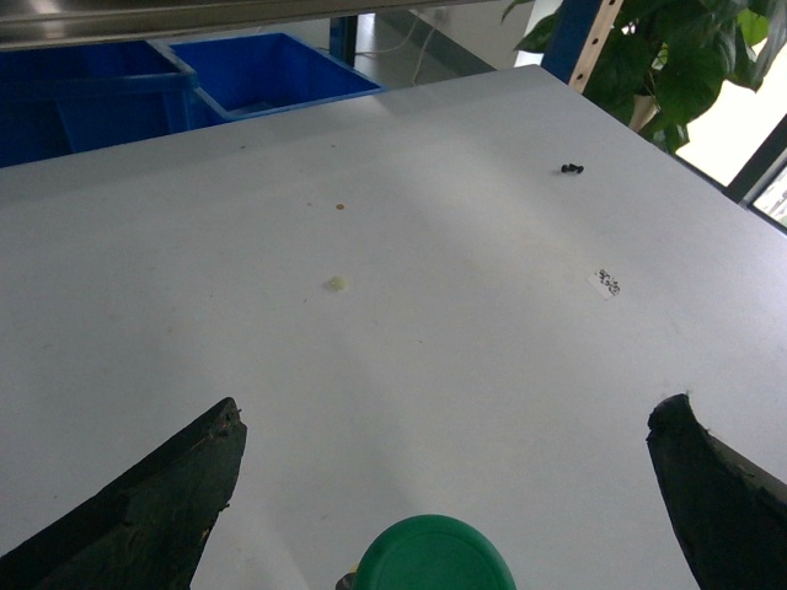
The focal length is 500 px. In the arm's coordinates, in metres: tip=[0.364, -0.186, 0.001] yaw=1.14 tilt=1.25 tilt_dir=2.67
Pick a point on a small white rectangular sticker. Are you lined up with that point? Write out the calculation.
Small white rectangular sticker: pixel (605, 280)
Going straight down, the gripper lands at: (378, 581)
Error right in the image ≈ 0.160 m
Error up in the image ≈ 0.211 m
Image right, in the arm's axes = (cos(yaw), sin(yaw)) = (cos(1.14), sin(1.14)) = (0.418, 0.909)
Image up, in the arm's axes = (-sin(yaw), cos(yaw)) = (-0.909, 0.418)
Move = error right * image right + error up * image up = 0.160 * (0.418, 0.909) + 0.211 * (-0.909, 0.418) = (-0.125, 0.234) m
Goal = tip + move = (0.364, -0.186) + (-0.125, 0.234) = (0.239, 0.048) m
Length of the move = sqrt((-0.125)^2 + 0.234^2) = 0.265 m
Lined up (within 0.02 m)? 0.265 >= 0.02, so no
